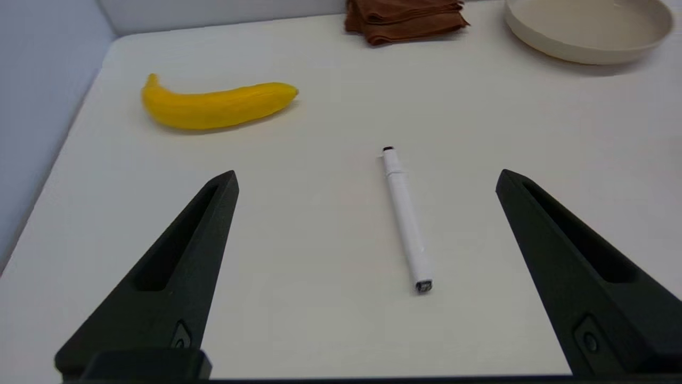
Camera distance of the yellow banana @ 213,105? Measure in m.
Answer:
Approx. 0.383 m
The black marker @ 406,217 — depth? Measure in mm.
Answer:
Approx. 319 mm
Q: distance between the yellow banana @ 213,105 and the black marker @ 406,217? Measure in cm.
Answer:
Approx. 24.6 cm
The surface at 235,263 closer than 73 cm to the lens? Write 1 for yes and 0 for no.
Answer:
1
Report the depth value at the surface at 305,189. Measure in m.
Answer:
Approx. 0.345 m
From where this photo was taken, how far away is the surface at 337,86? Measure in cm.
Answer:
Approx. 44.2 cm
